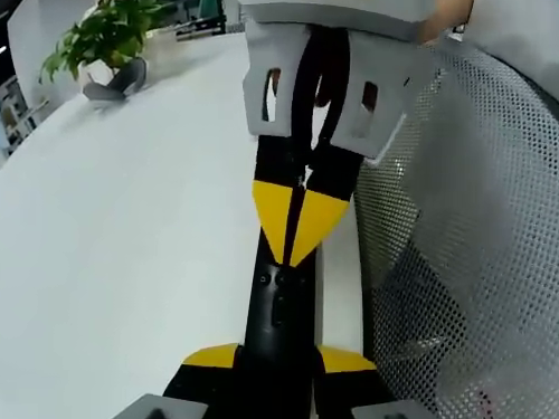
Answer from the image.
### Distance from camera: which is greater, the white table seen at (102, 265) or the point at (349, 70)?
the white table seen at (102, 265)

### How much distance separates the camera from the point at (319, 340)? I need it in metres.
0.128 metres

### How far away does the point at (209, 148) sit from the point where this was shot? I need it in metres.
0.253 metres

### Need depth of the point at (217, 74) from the camera. I need it in metres.
0.461 metres

